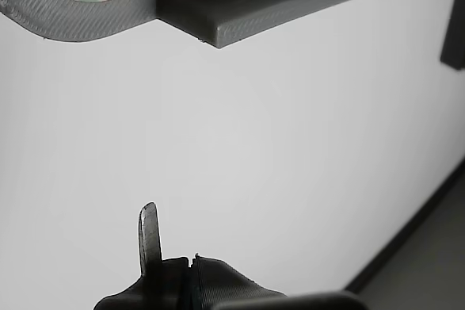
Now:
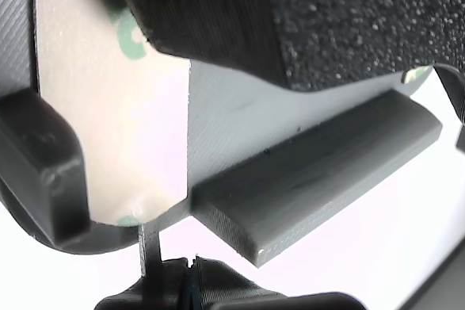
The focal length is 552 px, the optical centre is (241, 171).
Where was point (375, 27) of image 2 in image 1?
out of view
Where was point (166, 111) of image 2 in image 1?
out of view
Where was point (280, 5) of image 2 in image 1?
out of view
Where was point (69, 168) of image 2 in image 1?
out of view
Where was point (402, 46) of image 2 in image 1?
out of view
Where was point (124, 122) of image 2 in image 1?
out of view
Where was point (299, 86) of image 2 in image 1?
out of view
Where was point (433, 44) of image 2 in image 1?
out of view
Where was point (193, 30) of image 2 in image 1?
out of view
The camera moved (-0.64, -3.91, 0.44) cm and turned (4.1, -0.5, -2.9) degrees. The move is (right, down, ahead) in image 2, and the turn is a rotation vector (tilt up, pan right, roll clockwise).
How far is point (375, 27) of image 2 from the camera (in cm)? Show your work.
Same point in image 1: out of view, so can't triangulate
Depth by eye ≈ 6.2 cm
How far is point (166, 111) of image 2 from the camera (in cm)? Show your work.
Same point in image 1: out of view, so can't triangulate
Depth by eye ≈ 10.1 cm
